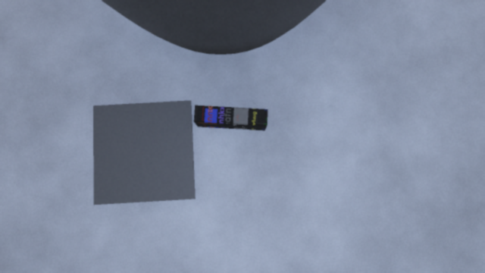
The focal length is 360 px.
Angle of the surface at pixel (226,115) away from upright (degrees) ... 90°
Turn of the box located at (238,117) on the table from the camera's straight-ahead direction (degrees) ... 90°
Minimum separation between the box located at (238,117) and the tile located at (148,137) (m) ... 0.004 meters
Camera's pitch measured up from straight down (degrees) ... 7°
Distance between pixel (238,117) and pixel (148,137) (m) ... 0.072 meters
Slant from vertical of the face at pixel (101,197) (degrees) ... 90°
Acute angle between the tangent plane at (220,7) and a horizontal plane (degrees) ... 84°
